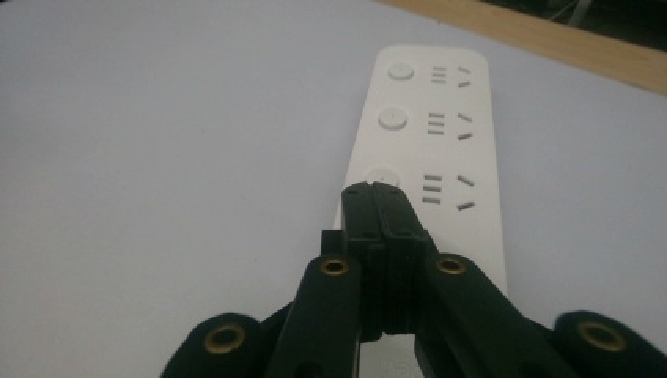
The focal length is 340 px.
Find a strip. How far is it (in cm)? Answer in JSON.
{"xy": [428, 158], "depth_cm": 16.5}
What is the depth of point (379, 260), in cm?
7.5
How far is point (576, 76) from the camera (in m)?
0.250
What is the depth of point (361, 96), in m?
0.247
